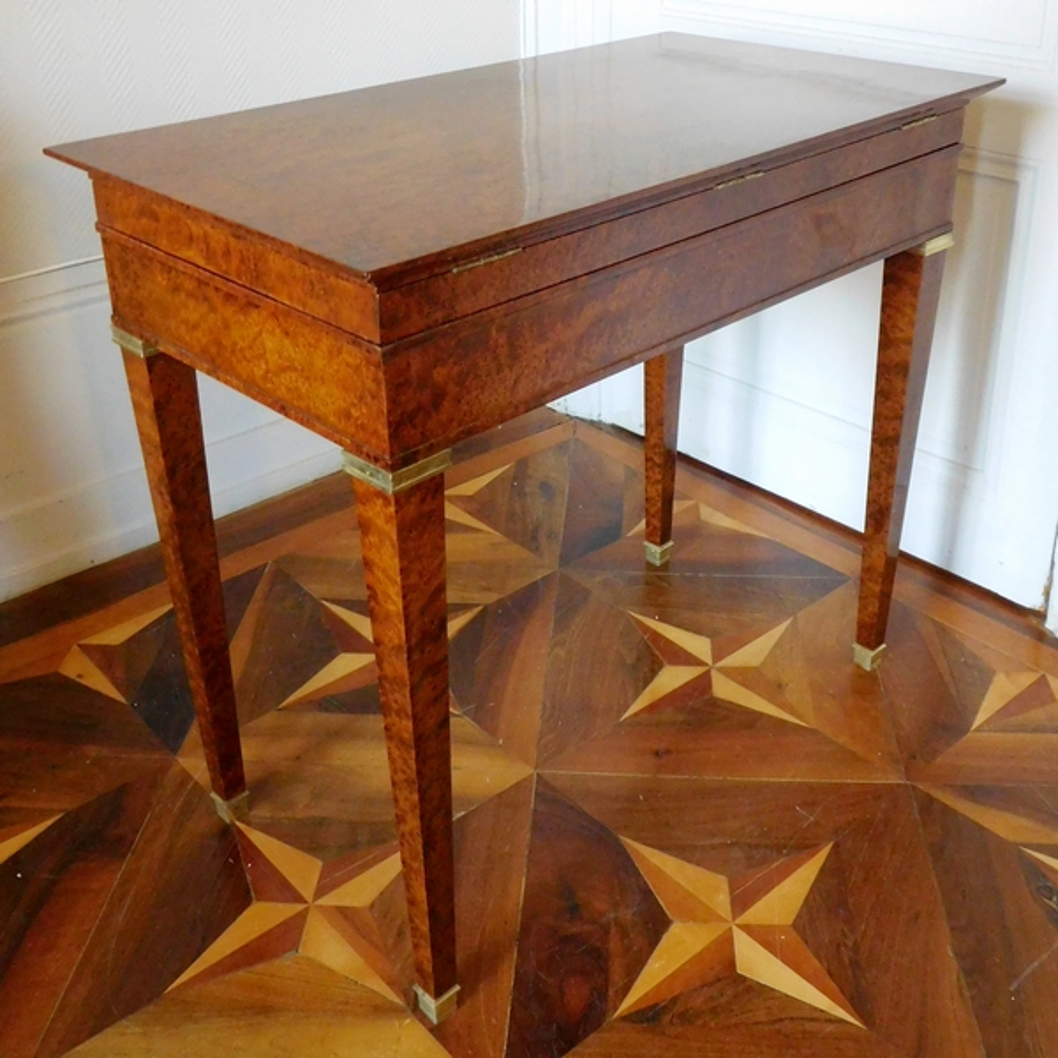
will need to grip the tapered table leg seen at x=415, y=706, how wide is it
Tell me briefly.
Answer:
Somewhere near 0.07m.
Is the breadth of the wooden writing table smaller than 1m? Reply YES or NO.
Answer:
YES
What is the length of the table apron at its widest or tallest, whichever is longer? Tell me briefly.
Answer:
Estimated 0.90m.
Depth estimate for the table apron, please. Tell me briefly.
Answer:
That's 1.96m.
